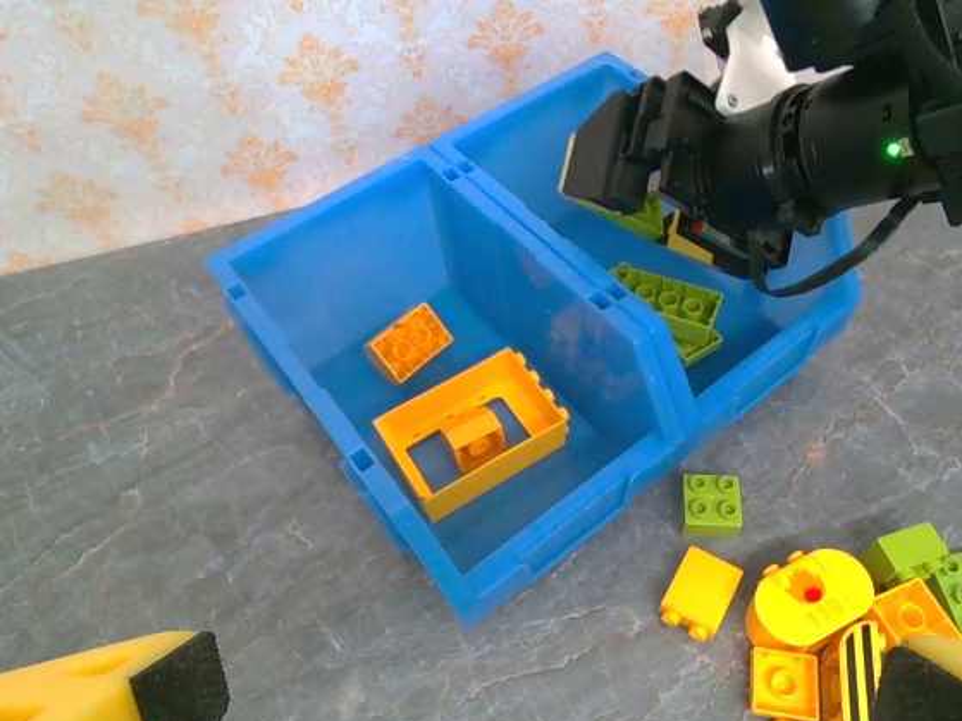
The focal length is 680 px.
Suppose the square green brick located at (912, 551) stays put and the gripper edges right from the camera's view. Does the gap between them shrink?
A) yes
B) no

A)

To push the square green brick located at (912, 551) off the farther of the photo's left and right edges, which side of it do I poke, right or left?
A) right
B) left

A)

